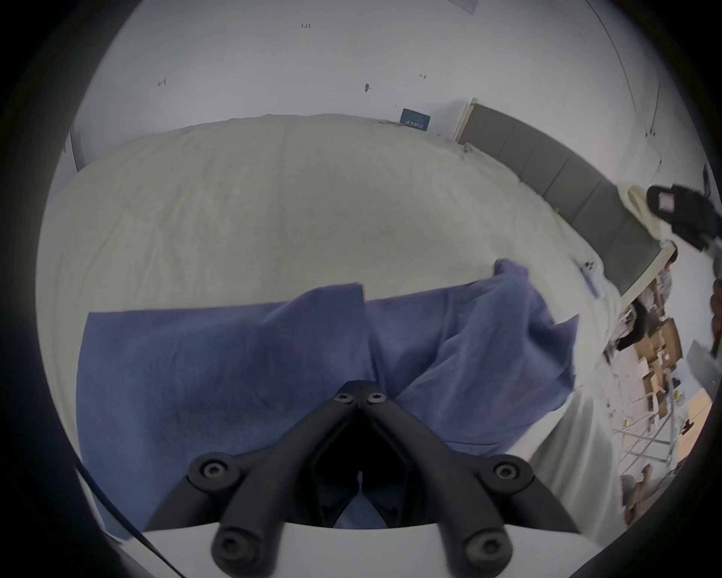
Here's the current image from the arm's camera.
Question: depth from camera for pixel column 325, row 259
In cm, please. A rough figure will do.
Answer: Estimated at 19 centimeters.

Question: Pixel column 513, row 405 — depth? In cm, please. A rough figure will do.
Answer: Somewhere near 11 centimeters.

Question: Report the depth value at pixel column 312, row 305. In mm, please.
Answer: Roughly 133 millimeters.

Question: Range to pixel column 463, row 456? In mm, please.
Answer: Roughly 49 millimeters.

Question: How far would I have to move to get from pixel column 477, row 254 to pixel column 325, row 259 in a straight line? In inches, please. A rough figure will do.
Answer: I'd say 8 inches.

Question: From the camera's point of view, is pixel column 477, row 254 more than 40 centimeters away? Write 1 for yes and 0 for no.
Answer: 0

